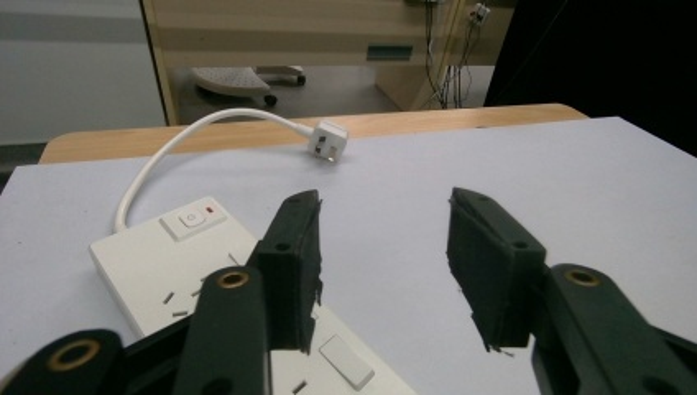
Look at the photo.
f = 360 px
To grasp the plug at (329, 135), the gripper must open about 1.4 in.
